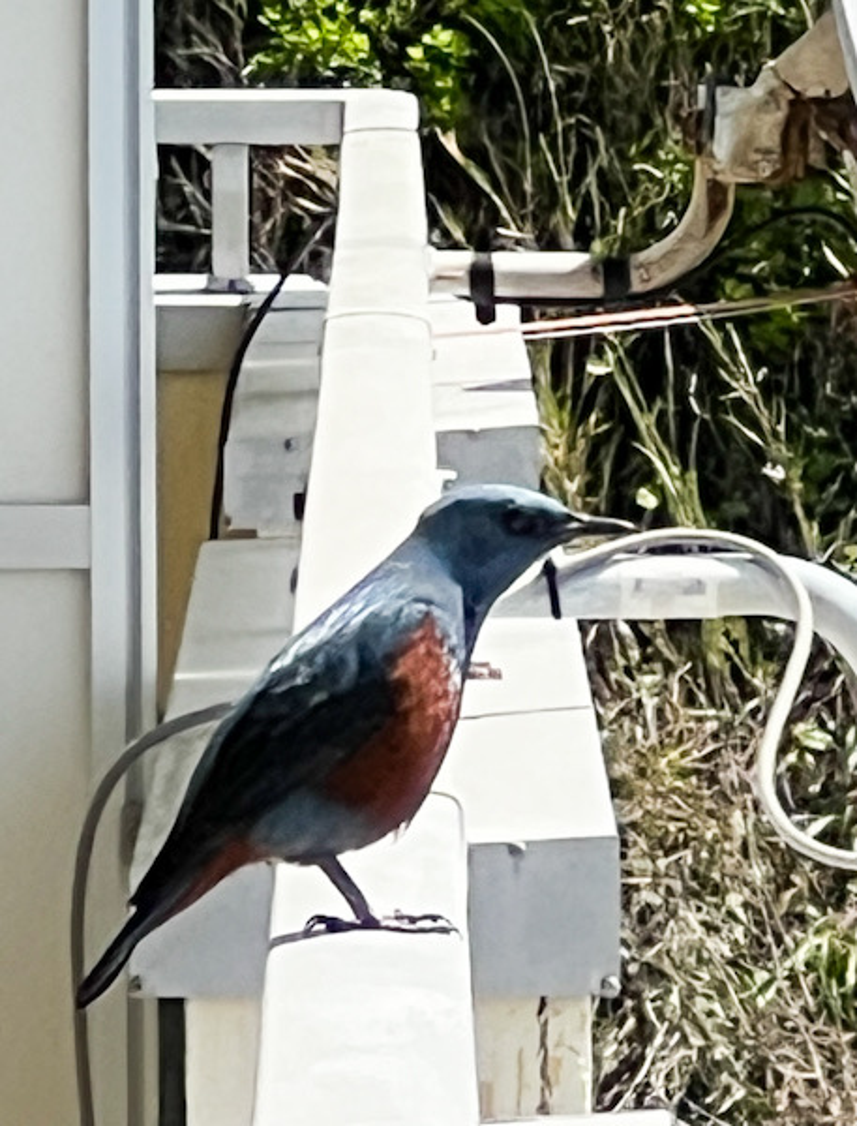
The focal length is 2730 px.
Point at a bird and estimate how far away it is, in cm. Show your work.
Location: (349, 714)
Opposite edges: (83, 1006), (541, 496)
Span in pixels = √((541 - 83)² + (1006 - 496)²) = 685 px
Actual span ≈ 19.5 cm
Distance = focal length · actual span / span in pixels = 2730 · 19.5 / 685 = 77.7 cm
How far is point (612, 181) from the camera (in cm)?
99.4
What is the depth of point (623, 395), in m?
0.985
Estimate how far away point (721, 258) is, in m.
1.001
